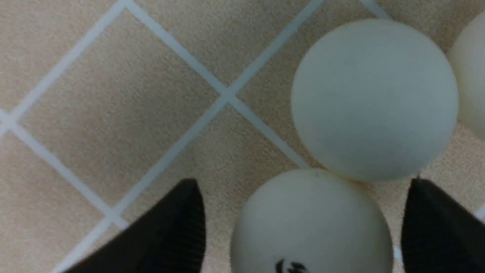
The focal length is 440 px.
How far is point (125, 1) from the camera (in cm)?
12.5
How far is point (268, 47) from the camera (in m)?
0.127
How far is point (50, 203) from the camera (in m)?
0.125
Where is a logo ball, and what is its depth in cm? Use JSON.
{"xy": [312, 224], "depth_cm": 9.2}
